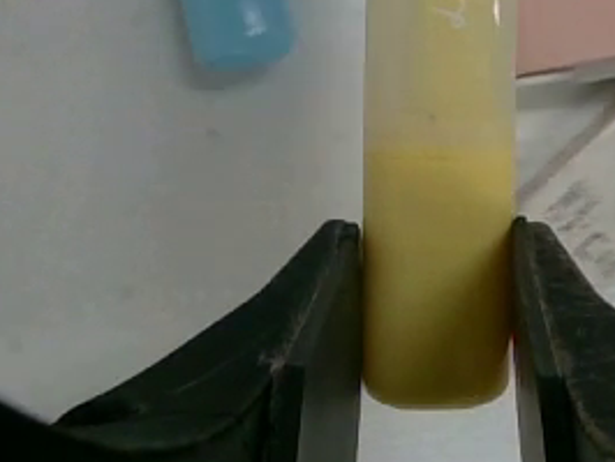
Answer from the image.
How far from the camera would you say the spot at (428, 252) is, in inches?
From where the picture was taken, the spot at (428, 252) is about 5.4 in away.
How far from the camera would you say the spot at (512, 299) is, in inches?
From where the picture was taken, the spot at (512, 299) is about 5.4 in away.
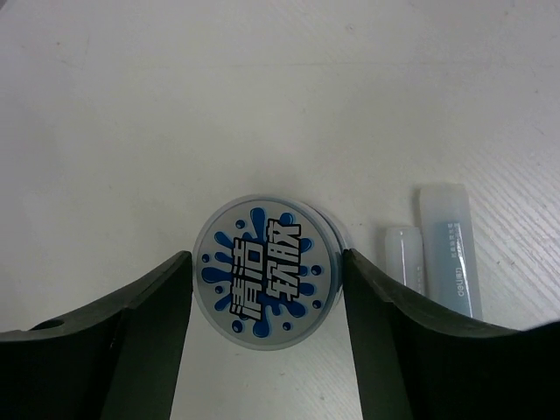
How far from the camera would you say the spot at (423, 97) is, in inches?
From where the picture was taken, the spot at (423, 97) is about 7.5 in away.
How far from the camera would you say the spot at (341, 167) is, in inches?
From where the picture was taken, the spot at (341, 167) is about 8.0 in away.
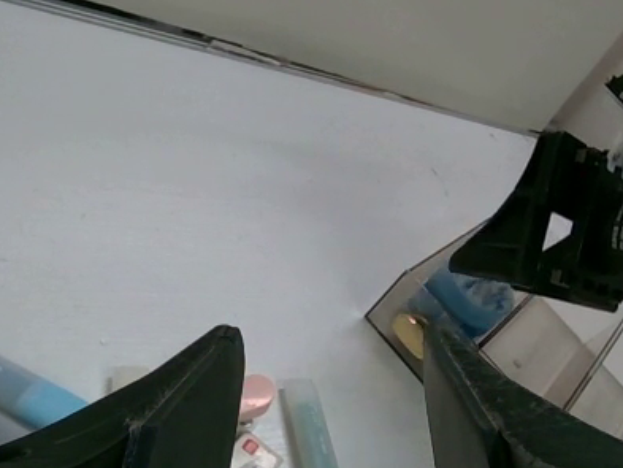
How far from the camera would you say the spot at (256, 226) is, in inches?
From where the picture was taken, the spot at (256, 226) is about 20.4 in away.
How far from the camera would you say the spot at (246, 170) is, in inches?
From where the picture was taken, the spot at (246, 170) is about 22.0 in away.
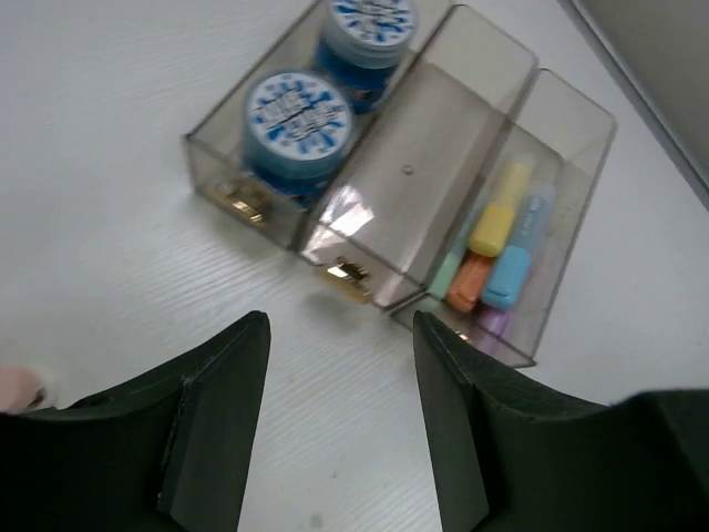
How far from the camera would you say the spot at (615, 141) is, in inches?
From where the picture was taken, the spot at (615, 141) is about 16.7 in away.
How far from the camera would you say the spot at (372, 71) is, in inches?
From where the picture was taken, the spot at (372, 71) is about 11.7 in away.
